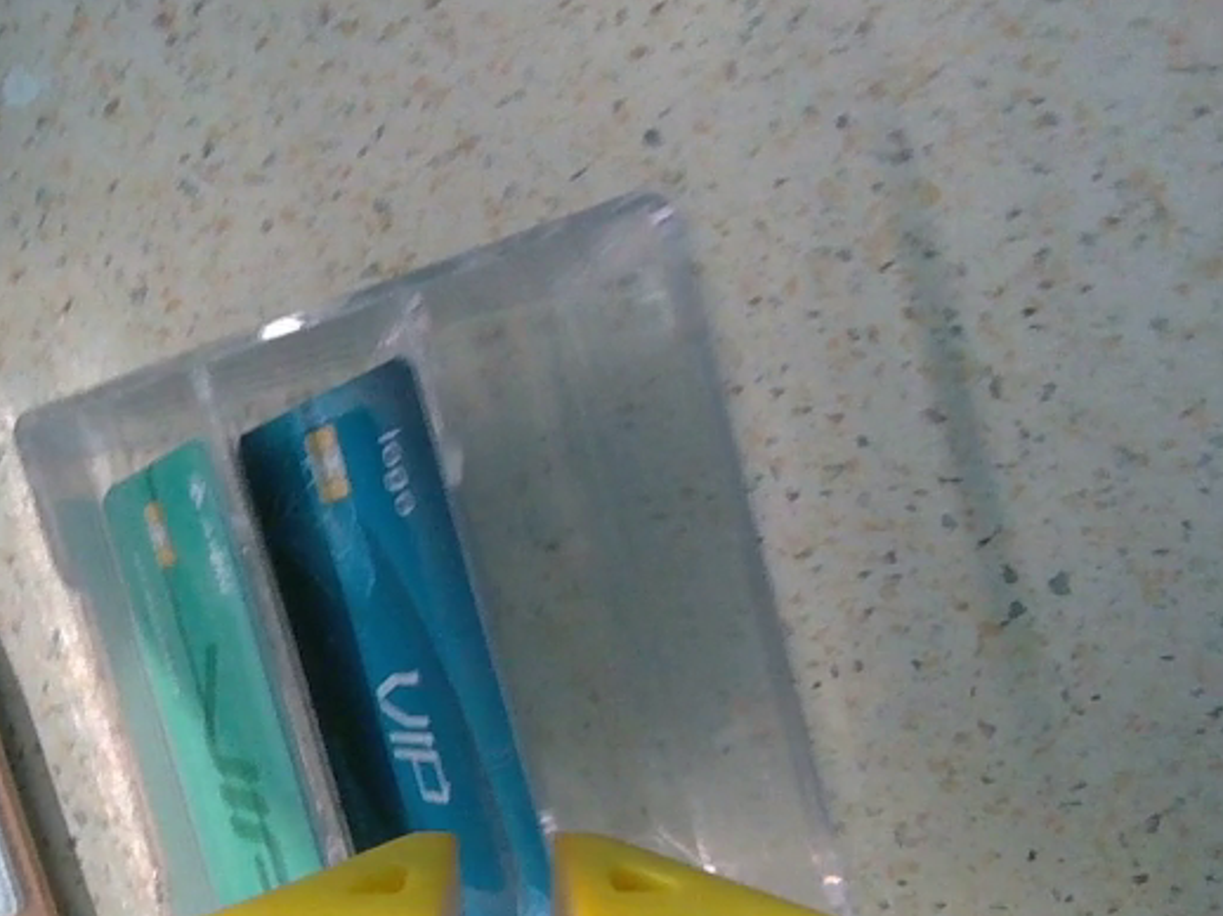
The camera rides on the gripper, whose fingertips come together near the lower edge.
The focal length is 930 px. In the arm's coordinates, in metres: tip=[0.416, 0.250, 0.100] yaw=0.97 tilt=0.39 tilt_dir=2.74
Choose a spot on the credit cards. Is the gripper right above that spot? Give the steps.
Credit cards: pixel (383, 645)
Where the gripper would land: (525, 764)
Offset right in the picture: about -0.022 m
Offset up in the picture: about 0.016 m
Picture right, in the arm's axes = (cos(yaw), sin(yaw)) = (cos(0.97), sin(0.97)) = (0.565, 0.825)
Picture up, in the arm's axes = (-sin(yaw), cos(yaw)) = (-0.825, 0.565)
Move = offset right * picture right + offset up * picture up = -0.022 * (0.565, 0.825) + 0.016 * (-0.825, 0.565) = (-0.026, -0.009) m
Goal = tip + move = (0.416, 0.250) + (-0.026, -0.009) = (0.390, 0.241) m
Length of the move = sqrt((-0.026)^2 + (-0.009)^2) = 0.028 m
Lined up (within 0.02 m)? 0.028 >= 0.02, so no
